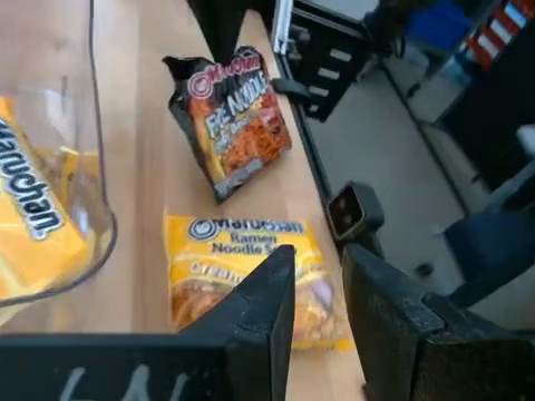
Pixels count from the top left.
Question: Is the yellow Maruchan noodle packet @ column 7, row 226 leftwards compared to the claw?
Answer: yes

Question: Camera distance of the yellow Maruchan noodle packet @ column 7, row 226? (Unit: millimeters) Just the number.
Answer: 170

